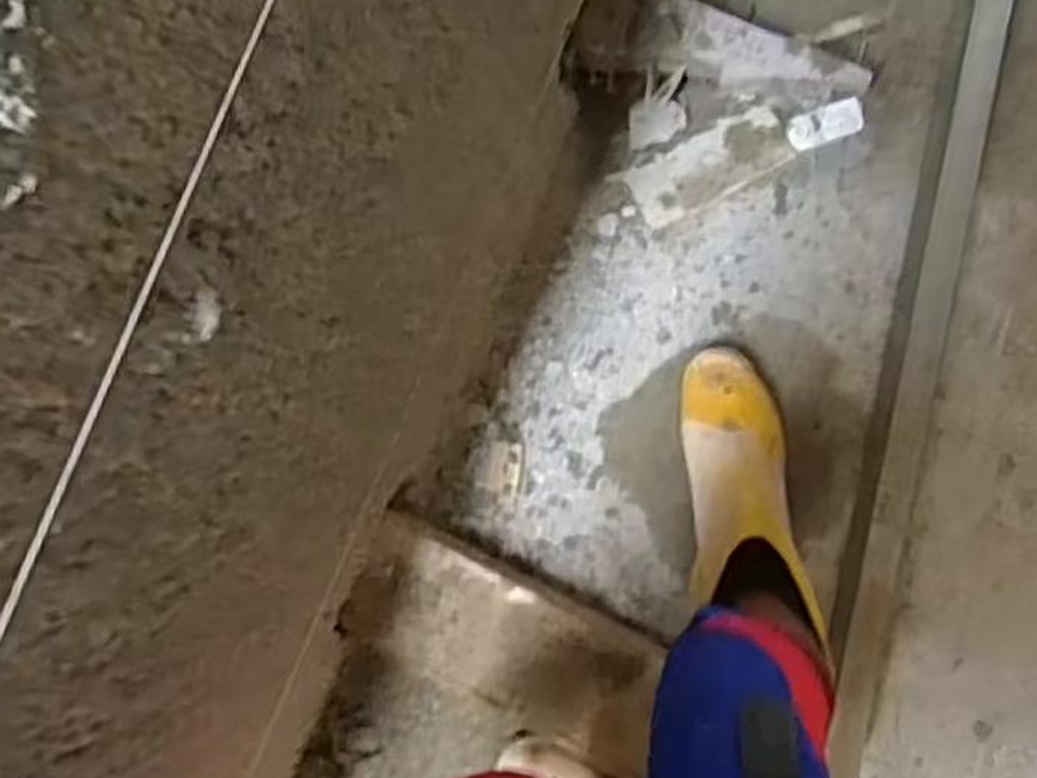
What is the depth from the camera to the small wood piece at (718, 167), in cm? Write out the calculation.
Edges: (633, 202), (785, 127)
Real size across the view ≈ 18.6 cm
Size in the image = sqrt((785 - 633)^2 + (202 - 127)^2) = 169 px
Focal length ≈ 1000 px
Distance = focal length * real size / size in the image = 1000 * 18.6 / 169 = 110.1 cm
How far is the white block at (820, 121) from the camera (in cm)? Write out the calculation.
Edges: (785, 138), (863, 110)
Real size across the view ≈ 9.1 cm
Size in the image = sqrt((863 - 785)^2 + (138 - 110)^2) = 83 px
Distance = focal length * real size / size in the image = 1000 * 9.1 / 83 = 109.6 cm
